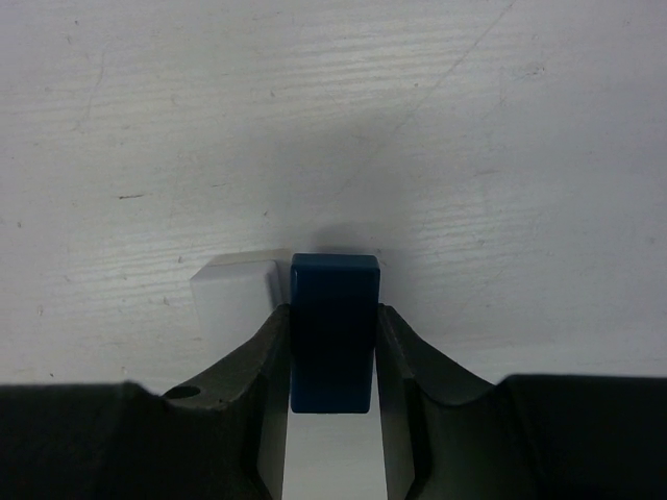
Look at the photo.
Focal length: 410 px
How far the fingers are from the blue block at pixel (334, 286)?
around 1.7 centimeters
